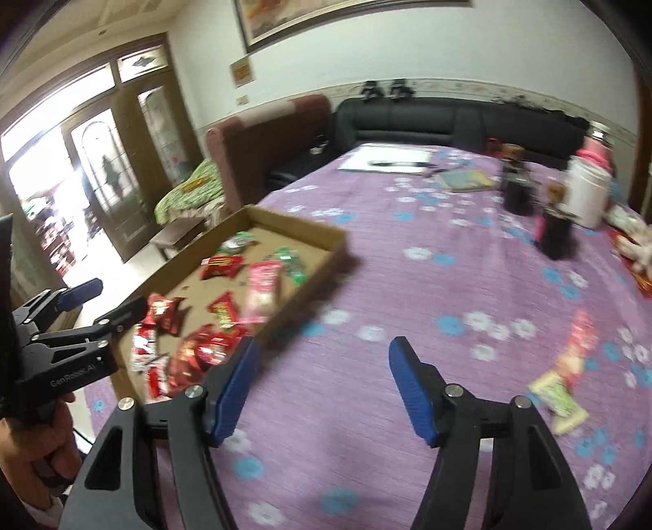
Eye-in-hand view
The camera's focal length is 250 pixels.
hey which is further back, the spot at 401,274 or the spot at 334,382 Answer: It's the spot at 401,274.
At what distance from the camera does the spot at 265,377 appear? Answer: Roughly 7.9 in.
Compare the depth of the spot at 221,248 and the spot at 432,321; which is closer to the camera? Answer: Going with the spot at 432,321.
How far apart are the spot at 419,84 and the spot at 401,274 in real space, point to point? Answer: It's about 63.1 in.
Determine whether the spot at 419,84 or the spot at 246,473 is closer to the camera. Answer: The spot at 246,473 is closer to the camera.
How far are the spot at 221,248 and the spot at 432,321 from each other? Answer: Roughly 11.4 in.
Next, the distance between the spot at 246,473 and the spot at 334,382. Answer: Approximately 4.1 in.
